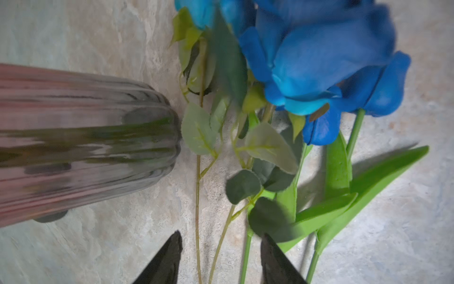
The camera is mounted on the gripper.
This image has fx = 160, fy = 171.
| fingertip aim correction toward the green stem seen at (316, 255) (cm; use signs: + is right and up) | [8.8, -6.5] |
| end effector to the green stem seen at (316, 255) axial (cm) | 2.7 |
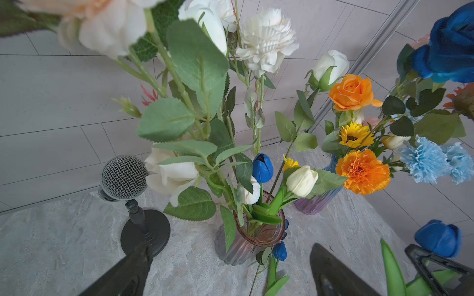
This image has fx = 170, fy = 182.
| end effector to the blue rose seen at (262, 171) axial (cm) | 13.3 |
